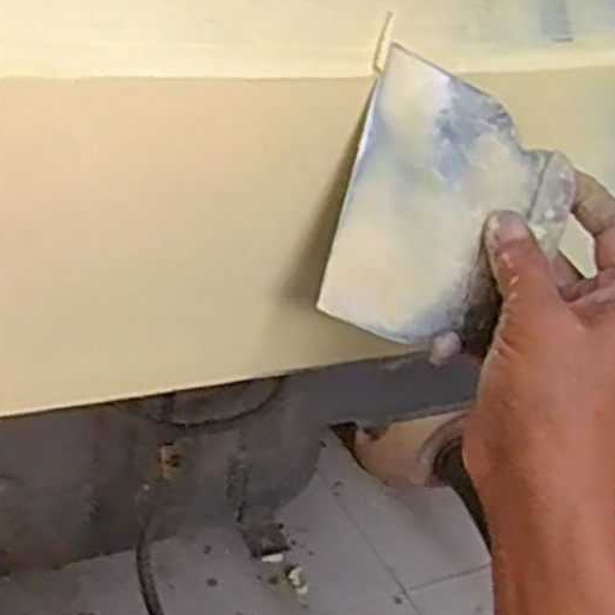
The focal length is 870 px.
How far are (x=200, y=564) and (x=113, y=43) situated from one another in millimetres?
932

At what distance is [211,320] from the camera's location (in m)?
0.353

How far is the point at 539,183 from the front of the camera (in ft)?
1.150

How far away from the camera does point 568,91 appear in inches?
14.94

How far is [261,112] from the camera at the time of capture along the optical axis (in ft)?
1.046

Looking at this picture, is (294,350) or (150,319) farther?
(294,350)

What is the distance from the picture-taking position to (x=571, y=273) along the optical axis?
349mm

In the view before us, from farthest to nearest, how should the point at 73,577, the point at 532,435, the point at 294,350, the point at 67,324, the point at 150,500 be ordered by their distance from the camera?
1. the point at 73,577
2. the point at 150,500
3. the point at 294,350
4. the point at 67,324
5. the point at 532,435

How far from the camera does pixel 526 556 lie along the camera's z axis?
0.969 feet

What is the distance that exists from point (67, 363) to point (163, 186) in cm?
7.8

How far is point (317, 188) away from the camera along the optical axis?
342 mm

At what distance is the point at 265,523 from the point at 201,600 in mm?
443

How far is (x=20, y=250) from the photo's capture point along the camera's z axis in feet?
1.005

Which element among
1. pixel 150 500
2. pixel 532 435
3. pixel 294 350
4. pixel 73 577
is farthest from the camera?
pixel 73 577

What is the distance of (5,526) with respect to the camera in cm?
58.7

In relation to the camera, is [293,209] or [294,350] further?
[294,350]

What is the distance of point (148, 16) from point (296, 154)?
74 millimetres

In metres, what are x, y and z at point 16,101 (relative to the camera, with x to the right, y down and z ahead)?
(-0.094, -0.066, 0.283)

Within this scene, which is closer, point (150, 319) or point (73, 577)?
point (150, 319)

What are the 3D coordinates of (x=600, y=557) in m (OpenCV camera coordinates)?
(0.097, 0.083, 0.283)

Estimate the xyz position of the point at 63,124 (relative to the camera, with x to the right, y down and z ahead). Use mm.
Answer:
(-81, -61, 292)

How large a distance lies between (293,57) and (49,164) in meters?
0.095

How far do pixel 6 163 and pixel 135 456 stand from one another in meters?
0.333
